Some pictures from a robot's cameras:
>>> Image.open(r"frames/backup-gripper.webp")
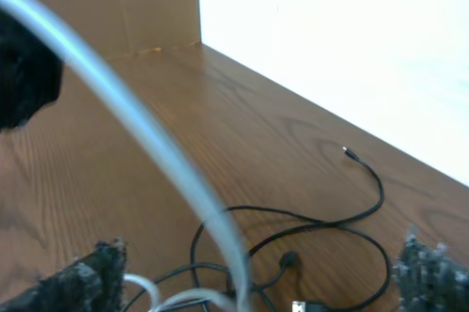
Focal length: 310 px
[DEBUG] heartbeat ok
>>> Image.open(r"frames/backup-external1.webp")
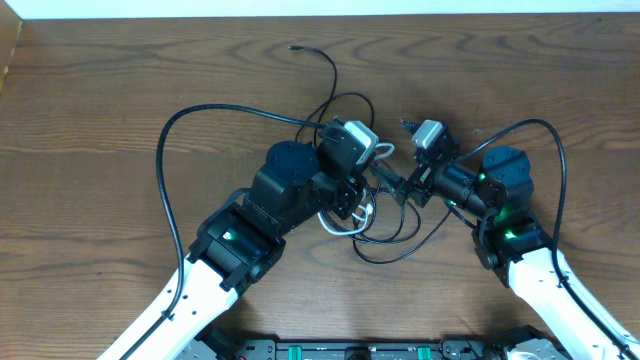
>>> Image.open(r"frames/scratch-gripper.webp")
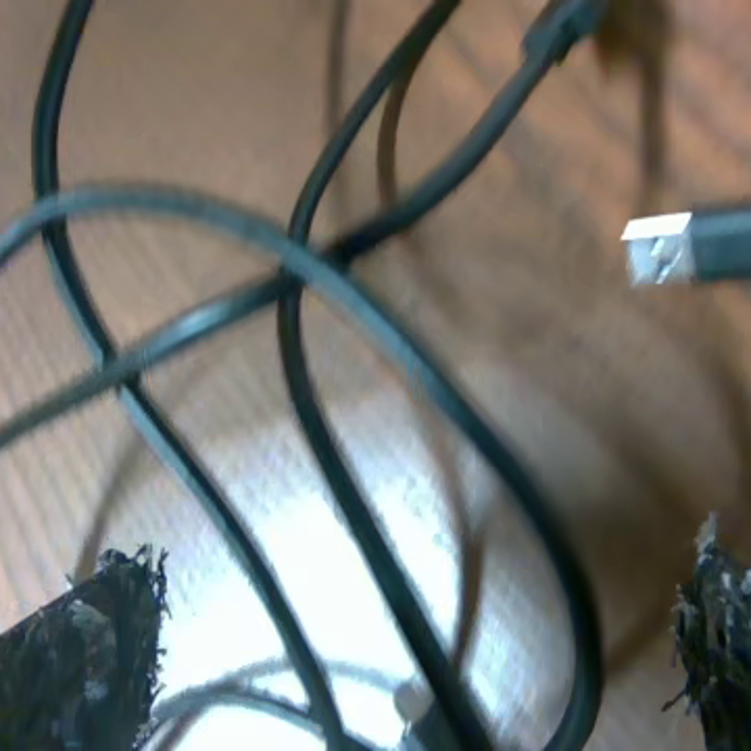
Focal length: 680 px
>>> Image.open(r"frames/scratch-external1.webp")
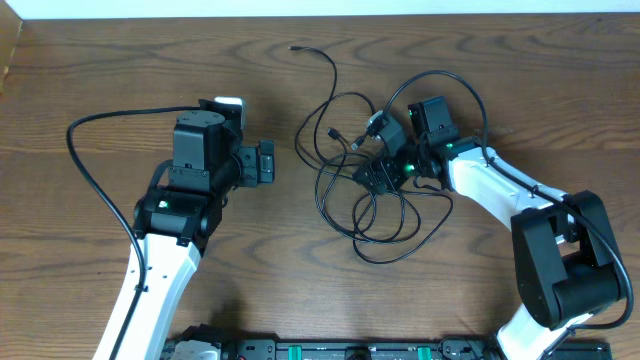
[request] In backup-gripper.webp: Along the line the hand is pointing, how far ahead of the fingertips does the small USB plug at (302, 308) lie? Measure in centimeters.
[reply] 14.8
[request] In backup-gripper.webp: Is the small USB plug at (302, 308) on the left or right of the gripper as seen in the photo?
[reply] right
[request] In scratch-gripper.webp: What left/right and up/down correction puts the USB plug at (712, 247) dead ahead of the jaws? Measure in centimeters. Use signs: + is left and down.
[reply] -6.0, -3.9
